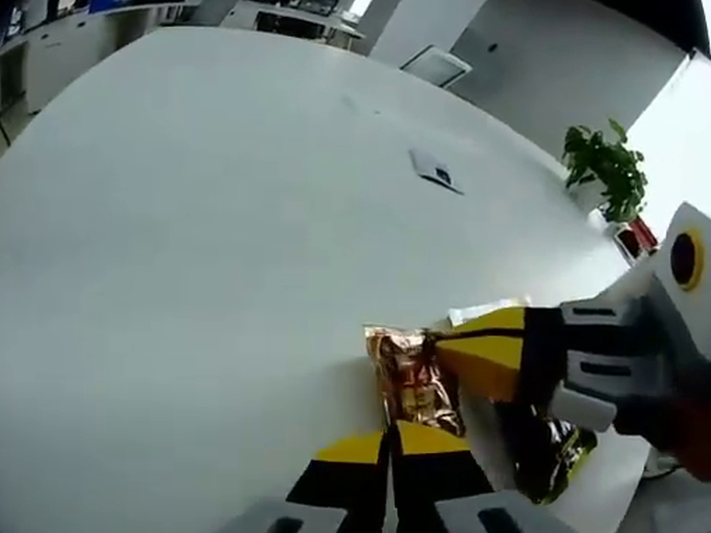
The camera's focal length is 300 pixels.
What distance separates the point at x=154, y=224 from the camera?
14.6 centimeters.
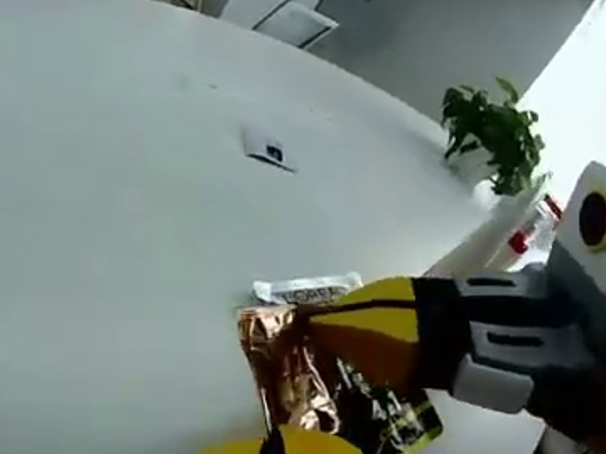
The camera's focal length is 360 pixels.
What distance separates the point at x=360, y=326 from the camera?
13.5 centimeters.
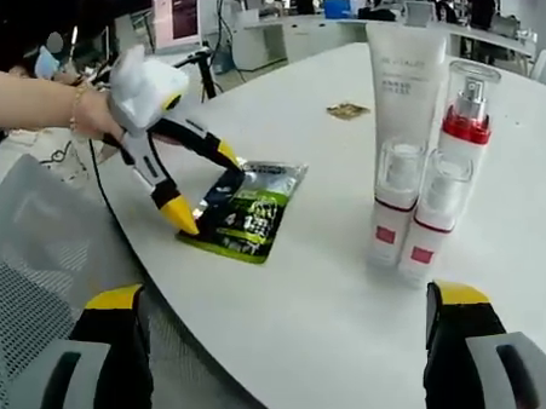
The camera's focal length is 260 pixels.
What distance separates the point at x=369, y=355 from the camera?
16.2 centimeters.
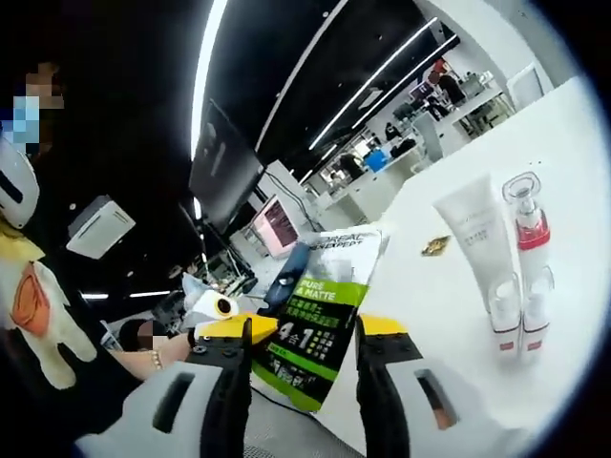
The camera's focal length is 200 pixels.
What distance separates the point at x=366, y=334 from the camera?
8.3 centimeters.
